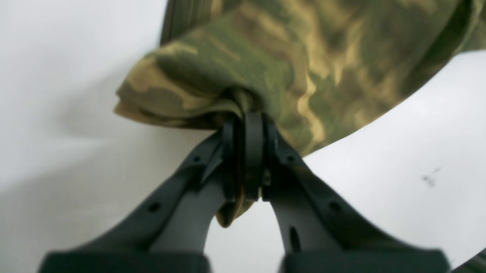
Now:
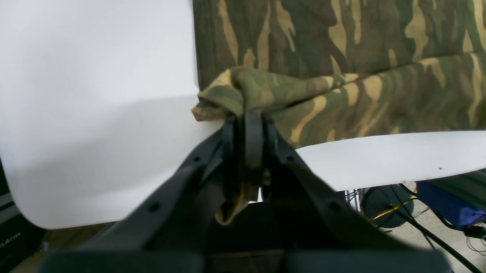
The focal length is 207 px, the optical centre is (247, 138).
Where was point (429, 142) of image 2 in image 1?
hidden
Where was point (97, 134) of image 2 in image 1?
out of view
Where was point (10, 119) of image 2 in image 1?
out of view
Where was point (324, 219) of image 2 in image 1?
on the gripper
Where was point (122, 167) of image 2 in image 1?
out of view
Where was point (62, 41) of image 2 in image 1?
out of view
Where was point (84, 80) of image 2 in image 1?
out of view
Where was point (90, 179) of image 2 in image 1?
out of view
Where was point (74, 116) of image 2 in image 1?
out of view
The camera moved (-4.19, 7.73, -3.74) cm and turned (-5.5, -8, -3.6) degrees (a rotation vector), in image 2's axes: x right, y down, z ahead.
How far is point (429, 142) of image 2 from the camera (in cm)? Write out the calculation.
In image 1: hidden, so can't triangulate
Depth ≈ 20.8 cm
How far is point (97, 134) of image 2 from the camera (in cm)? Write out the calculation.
In image 1: out of view, so can't triangulate
Depth ≈ 23.6 cm
